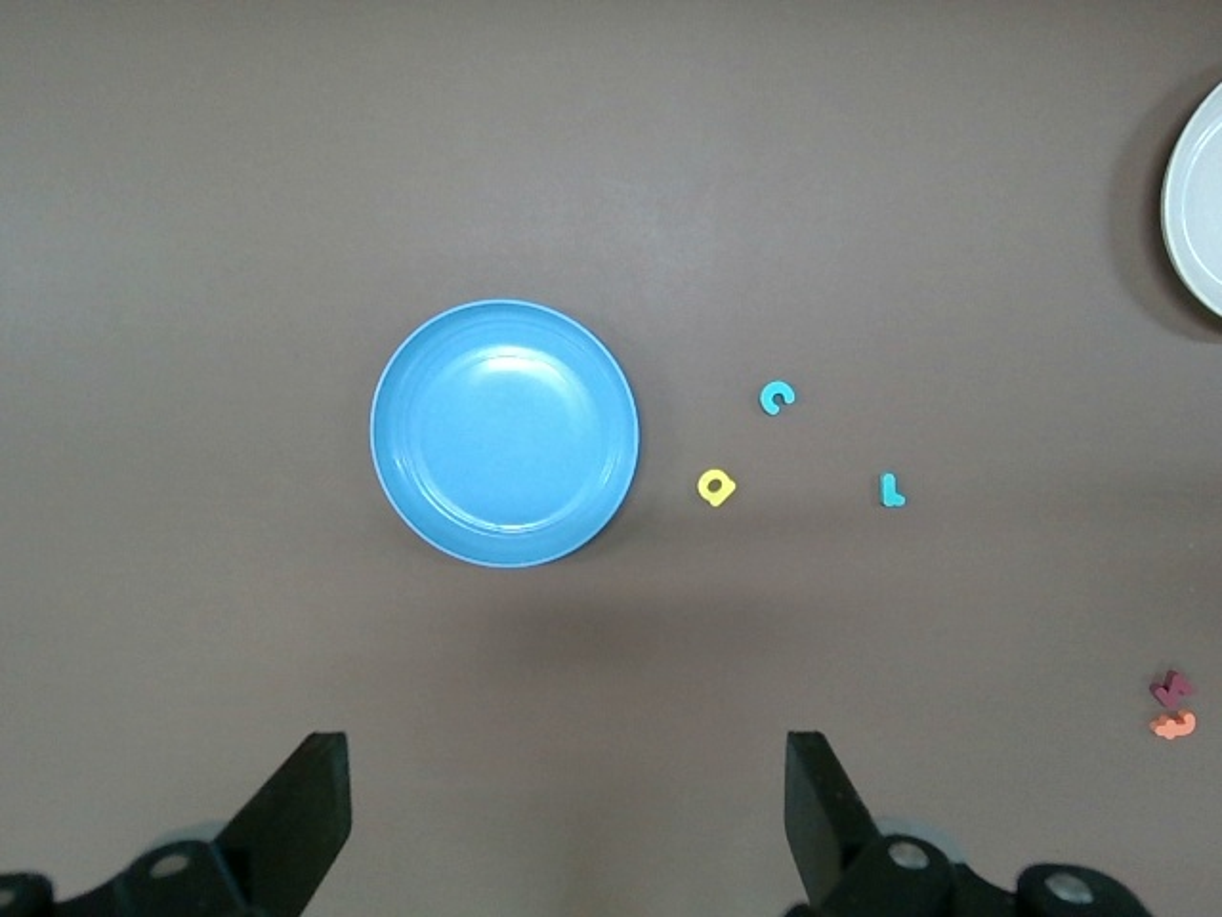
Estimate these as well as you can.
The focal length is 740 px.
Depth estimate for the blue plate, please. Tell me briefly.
Approximately 559 millimeters.
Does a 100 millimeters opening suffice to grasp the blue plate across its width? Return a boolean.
False
